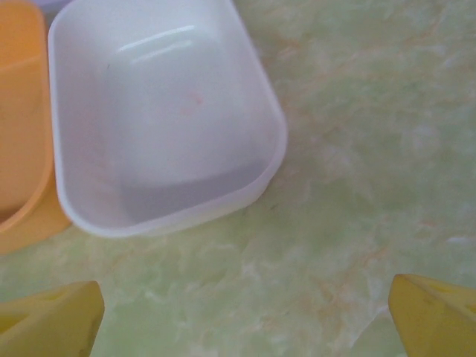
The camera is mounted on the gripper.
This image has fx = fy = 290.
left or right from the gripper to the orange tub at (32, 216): left
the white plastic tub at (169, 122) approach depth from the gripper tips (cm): 20.9
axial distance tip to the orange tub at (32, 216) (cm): 10.3
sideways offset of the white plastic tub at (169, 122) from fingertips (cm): 7.1 to the left
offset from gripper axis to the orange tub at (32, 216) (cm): 14.8 to the left, then 3.6 down
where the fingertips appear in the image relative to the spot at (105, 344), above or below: above
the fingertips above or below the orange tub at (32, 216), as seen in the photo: below
